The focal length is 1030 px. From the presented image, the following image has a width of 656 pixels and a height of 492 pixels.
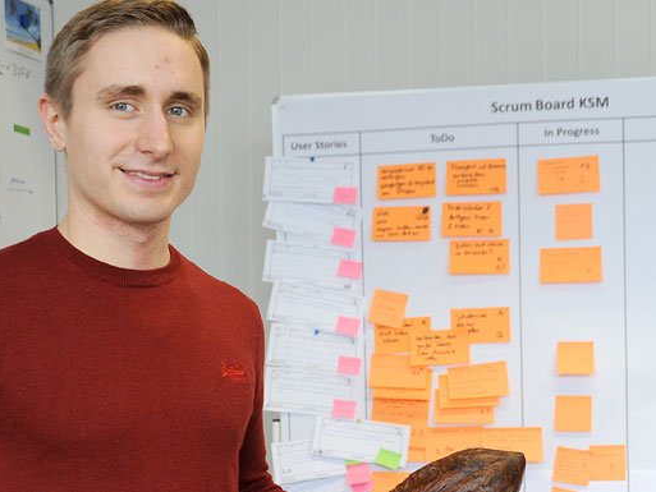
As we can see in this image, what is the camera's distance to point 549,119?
8.94ft

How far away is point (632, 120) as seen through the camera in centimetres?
270

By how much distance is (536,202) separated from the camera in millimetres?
2720

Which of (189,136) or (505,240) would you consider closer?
(189,136)

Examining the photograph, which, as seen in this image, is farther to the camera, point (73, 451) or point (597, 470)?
point (597, 470)

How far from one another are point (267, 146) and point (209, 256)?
0.39 metres

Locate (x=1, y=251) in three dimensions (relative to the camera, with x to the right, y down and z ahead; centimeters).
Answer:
(-37, 1, 114)

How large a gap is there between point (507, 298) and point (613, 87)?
24.1 inches

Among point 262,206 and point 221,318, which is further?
point 262,206

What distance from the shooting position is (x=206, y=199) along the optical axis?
3.24m

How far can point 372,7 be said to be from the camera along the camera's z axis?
3.15 meters

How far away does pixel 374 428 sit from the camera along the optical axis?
8.94 ft

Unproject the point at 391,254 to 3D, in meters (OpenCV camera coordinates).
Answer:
(0.17, 0.02, 2.76)

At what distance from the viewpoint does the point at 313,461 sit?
2.74 m

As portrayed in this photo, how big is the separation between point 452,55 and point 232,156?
740 mm

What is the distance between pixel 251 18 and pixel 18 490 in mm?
2387

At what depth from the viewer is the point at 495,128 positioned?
2.75 meters

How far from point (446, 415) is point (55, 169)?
1.34 m

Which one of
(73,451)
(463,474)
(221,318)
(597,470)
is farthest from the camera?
(597,470)

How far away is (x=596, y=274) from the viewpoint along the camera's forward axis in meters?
2.68

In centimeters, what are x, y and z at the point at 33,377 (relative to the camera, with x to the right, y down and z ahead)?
(-30, 14, 105)

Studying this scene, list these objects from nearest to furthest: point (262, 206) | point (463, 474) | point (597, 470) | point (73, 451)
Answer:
point (463, 474)
point (73, 451)
point (597, 470)
point (262, 206)

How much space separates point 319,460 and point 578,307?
0.79 meters
